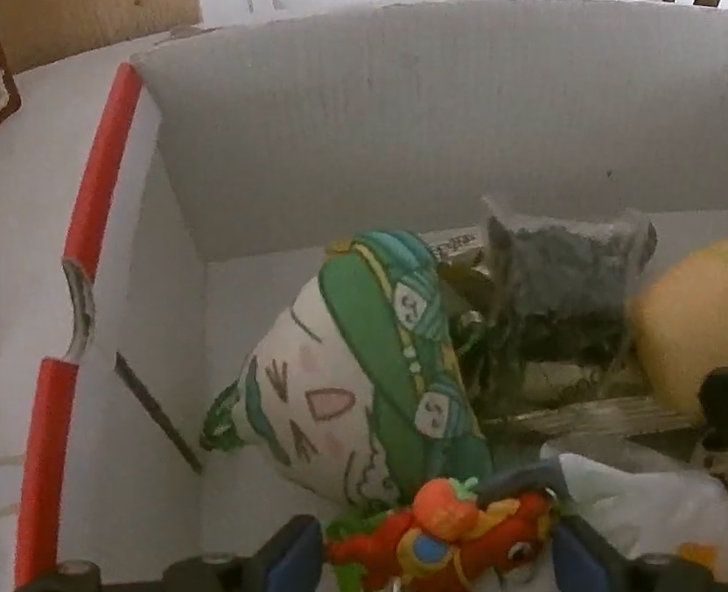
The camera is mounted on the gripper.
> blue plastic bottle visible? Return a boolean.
false
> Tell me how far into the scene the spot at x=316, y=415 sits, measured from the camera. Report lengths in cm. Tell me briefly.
Depth: 16 cm.
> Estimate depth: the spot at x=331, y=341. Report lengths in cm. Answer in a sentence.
The camera is 16 cm from the spot at x=331, y=341.
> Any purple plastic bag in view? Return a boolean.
false
